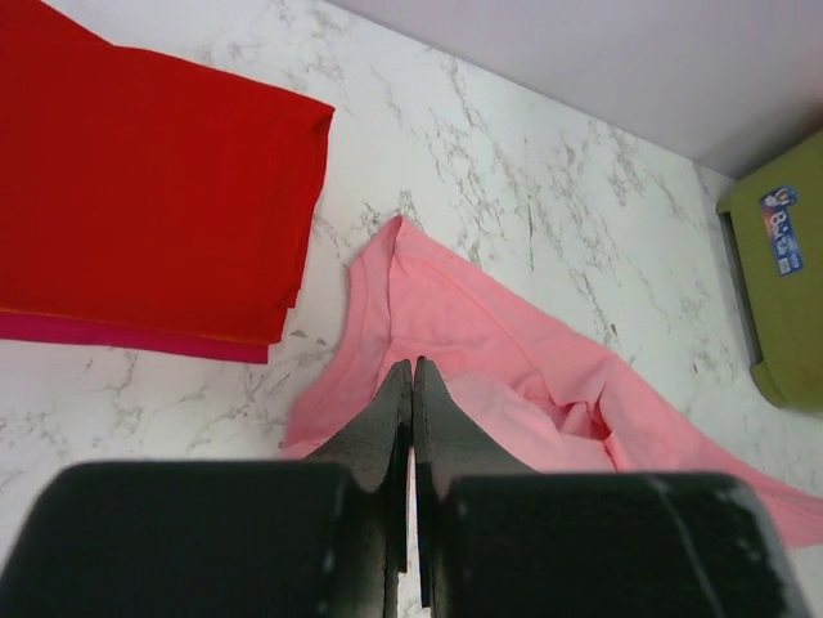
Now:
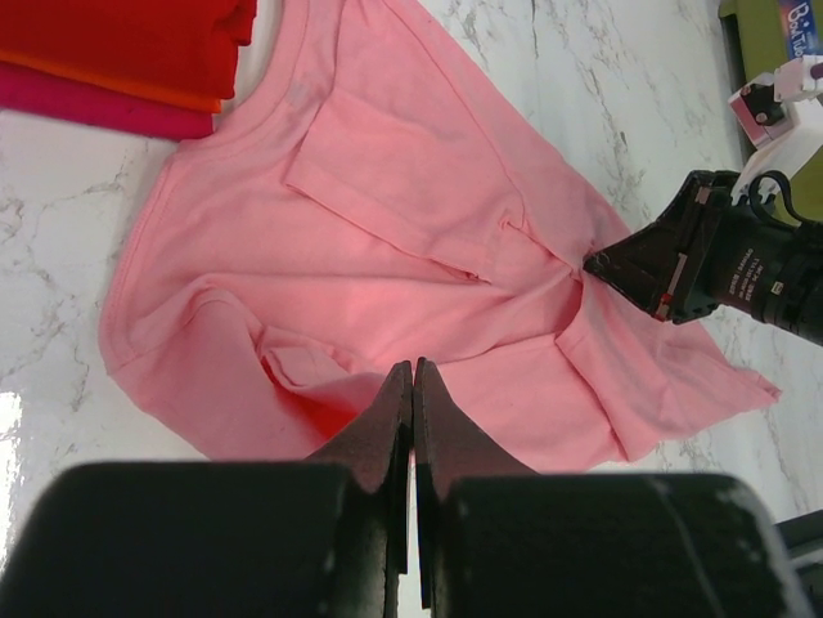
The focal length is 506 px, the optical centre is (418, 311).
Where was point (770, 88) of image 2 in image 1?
moved
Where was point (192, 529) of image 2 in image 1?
on the gripper
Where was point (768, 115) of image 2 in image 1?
moved
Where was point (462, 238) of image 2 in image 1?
hidden
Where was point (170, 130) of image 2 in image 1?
[239, 357]
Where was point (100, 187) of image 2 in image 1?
[190, 396]
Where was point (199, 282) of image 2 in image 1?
hidden
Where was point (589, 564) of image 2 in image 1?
on the gripper
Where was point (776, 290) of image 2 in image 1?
hidden
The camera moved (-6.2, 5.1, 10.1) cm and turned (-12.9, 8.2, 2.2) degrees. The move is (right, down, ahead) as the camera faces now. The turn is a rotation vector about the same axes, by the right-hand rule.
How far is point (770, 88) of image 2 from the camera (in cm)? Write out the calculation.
Same point in image 1: it moved, so can't triangulate
Depth: about 28.1 cm
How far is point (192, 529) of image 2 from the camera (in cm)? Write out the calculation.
Same point in image 1: it moves with the camera, so can't triangulate
Depth: about 3.1 cm
